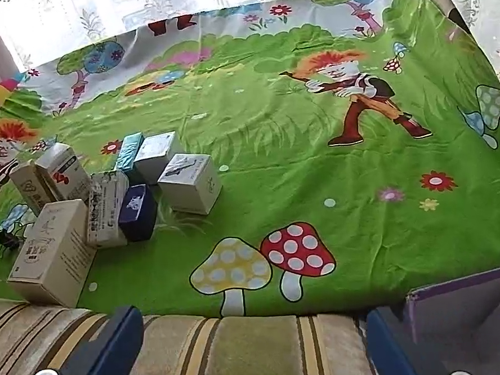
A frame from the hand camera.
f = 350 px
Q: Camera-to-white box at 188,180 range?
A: 29.8 cm
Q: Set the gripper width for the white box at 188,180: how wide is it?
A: 5.9 cm
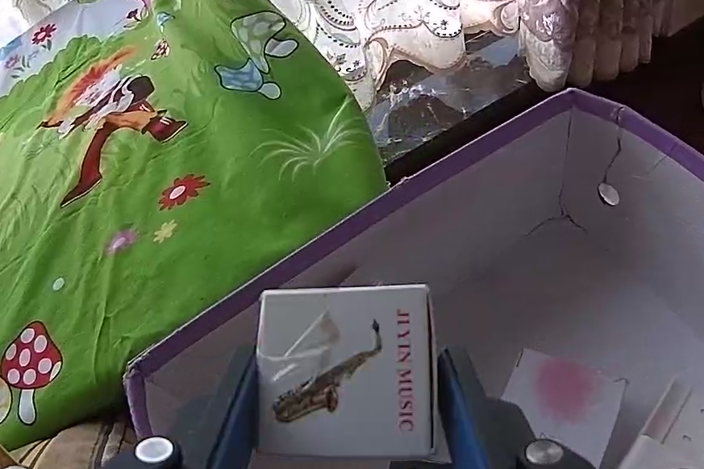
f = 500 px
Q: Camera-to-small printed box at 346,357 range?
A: 10.8 cm
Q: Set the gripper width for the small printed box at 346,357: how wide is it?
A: 3.9 cm
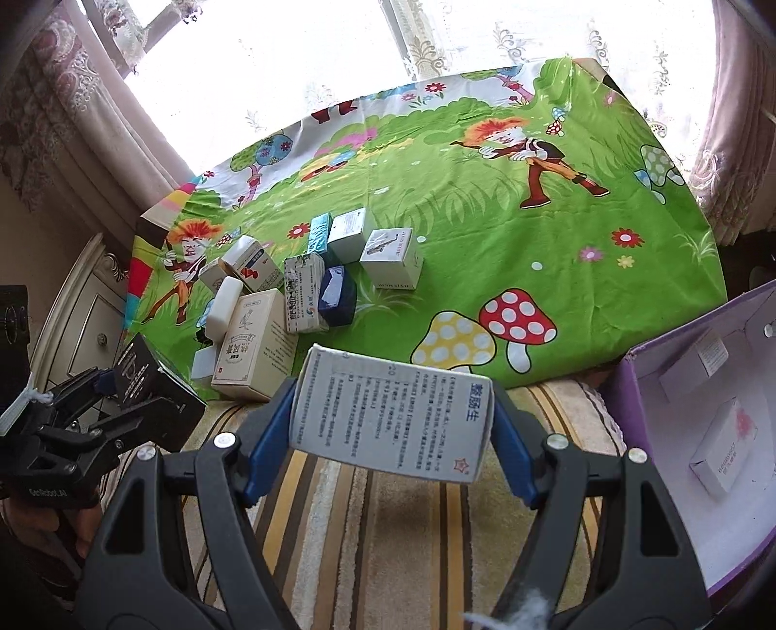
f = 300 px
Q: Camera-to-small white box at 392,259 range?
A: 24.5 cm
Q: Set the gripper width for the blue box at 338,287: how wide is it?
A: 3.5 cm
